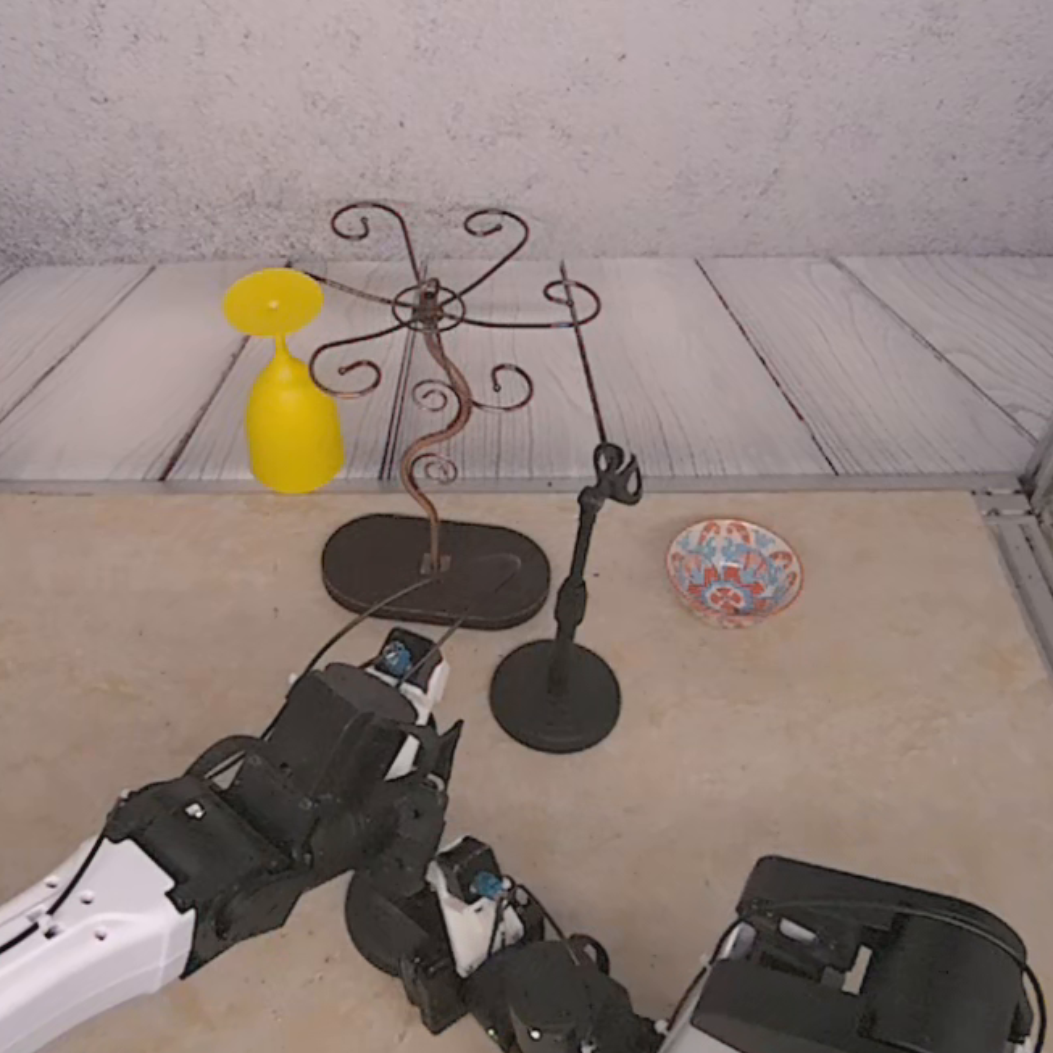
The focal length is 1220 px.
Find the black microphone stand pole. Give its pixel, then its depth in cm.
(616, 476), 91.1 cm
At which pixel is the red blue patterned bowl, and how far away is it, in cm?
(734, 573), 114.0 cm
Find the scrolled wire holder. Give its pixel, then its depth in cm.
(344, 363), 86.1 cm
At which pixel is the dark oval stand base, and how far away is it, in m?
(360, 534), 1.187 m
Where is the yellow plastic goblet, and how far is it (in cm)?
(295, 432), 98.1 cm
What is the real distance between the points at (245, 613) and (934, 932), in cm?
72.3
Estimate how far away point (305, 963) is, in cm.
91.7
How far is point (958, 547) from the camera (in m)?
1.191
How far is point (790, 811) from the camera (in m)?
0.997
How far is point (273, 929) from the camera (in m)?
0.596
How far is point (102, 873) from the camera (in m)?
0.544
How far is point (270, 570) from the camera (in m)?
1.167
